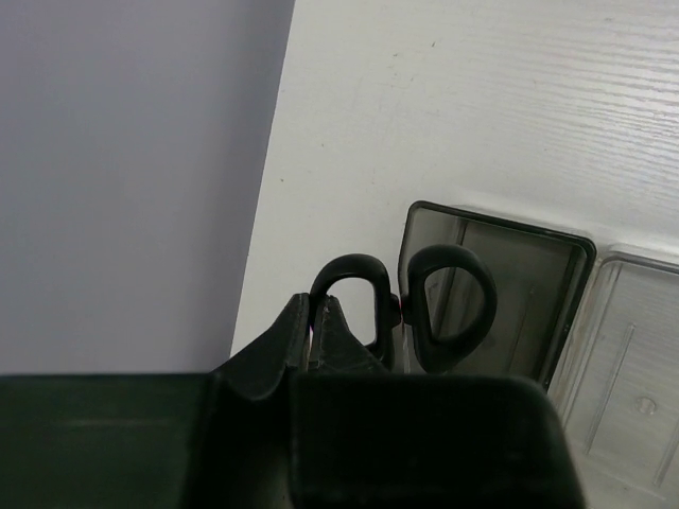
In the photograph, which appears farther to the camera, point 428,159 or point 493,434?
point 428,159

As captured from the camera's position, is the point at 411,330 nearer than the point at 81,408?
No

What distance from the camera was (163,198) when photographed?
12.65 inches

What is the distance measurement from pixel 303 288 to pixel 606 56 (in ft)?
0.778

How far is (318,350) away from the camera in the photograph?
0.093 metres

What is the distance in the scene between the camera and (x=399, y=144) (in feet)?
0.882

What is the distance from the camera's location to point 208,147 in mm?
335

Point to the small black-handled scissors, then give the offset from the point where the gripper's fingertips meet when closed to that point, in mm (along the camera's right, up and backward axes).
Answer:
(451, 308), offset (80, -14, -109)

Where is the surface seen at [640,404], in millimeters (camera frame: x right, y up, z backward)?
(158, -75, -211)

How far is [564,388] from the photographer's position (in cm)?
23.0

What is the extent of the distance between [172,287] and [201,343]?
78 mm

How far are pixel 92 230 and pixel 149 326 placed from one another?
10.4 cm

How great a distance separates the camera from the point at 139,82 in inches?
10.79

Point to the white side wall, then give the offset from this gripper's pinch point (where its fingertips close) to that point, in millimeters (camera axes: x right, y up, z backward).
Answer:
(127, 170), offset (-138, 79, -141)

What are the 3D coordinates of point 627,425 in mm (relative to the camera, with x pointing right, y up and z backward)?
(155, -87, -215)

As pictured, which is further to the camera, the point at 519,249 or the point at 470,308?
the point at 470,308

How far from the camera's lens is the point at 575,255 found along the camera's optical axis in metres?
0.216

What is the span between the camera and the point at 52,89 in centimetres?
23.7

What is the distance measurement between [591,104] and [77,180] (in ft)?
0.989
